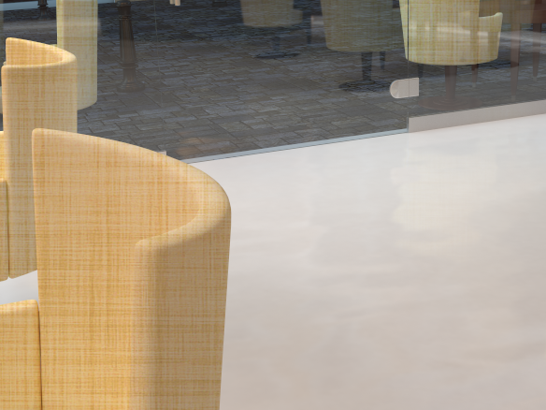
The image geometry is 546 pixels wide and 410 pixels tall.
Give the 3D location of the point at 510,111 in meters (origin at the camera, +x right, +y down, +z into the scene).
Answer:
(1.64, -0.64, 5.72)

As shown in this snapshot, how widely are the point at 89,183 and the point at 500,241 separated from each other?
2486mm

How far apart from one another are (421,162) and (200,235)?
153 inches

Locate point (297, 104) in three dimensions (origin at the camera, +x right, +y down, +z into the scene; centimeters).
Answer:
(15, -62, 512)

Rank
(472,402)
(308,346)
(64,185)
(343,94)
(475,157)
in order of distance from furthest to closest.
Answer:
1. (343,94)
2. (475,157)
3. (308,346)
4. (472,402)
5. (64,185)

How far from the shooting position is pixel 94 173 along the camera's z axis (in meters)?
1.55

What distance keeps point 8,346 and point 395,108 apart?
408 cm

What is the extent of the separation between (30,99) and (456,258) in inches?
74.8

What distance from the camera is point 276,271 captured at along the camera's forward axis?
3.42 metres

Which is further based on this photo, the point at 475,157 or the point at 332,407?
the point at 475,157

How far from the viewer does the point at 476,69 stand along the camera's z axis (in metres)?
5.53

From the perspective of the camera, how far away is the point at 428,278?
130 inches

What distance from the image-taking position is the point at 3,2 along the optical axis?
4322 millimetres

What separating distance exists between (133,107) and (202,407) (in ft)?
12.2

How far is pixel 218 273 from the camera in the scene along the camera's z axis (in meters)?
1.14

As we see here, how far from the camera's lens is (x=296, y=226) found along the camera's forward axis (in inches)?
154

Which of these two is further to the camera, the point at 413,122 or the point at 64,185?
the point at 413,122

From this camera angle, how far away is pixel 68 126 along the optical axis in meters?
2.63

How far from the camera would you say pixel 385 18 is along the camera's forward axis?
204 inches

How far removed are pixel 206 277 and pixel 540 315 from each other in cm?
217

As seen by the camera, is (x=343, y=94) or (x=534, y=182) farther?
(x=343, y=94)

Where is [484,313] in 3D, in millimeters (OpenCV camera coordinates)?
(756, 384, 3016)

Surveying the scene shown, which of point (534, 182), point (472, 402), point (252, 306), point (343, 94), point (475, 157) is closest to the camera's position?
point (472, 402)
